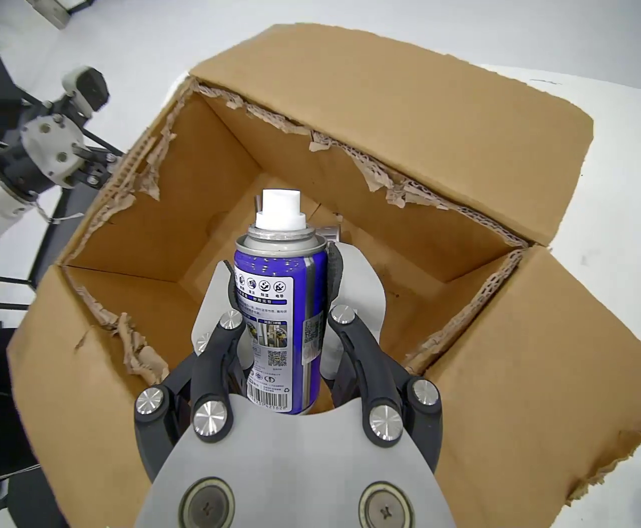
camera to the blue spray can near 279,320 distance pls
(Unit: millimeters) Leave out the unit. 103
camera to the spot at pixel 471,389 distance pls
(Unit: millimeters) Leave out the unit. 112
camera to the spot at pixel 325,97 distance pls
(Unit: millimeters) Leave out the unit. 168
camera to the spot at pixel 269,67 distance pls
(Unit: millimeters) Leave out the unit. 196
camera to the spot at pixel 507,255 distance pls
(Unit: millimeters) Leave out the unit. 125
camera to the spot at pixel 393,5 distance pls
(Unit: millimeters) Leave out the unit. 1144
